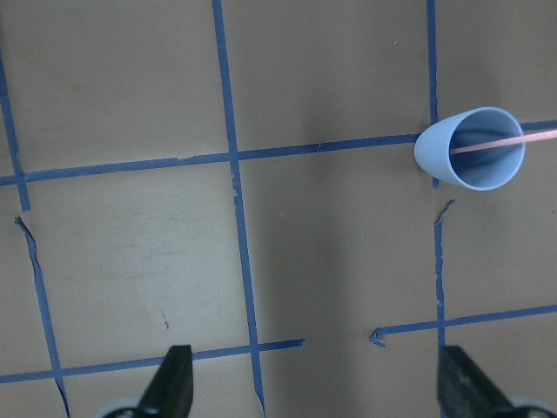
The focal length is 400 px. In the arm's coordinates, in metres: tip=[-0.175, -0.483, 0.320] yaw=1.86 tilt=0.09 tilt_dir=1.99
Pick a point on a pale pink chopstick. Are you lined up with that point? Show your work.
Pale pink chopstick: at (511, 141)
Where the gripper would land: (270, 232)
Error right in the image ≈ 0.229 m
Error up in the image ≈ 0.096 m
Image right, in the arm's axes = (cos(yaw), sin(yaw)) = (cos(1.86), sin(1.86)) = (-0.285, 0.958)
Image up, in the arm's axes = (-sin(yaw), cos(yaw)) = (-0.958, -0.285)
Move = error right * image right + error up * image up = 0.229 * (-0.285, 0.958) + 0.096 * (-0.958, -0.285) = (-0.157, 0.192) m
Target = tip + move = (-0.175, -0.483) + (-0.157, 0.192) = (-0.332, -0.291) m
Length of the move = sqrt((-0.157)^2 + 0.192^2) = 0.248 m
Lined up (within 0.02 m)? 0.248 >= 0.02, so no
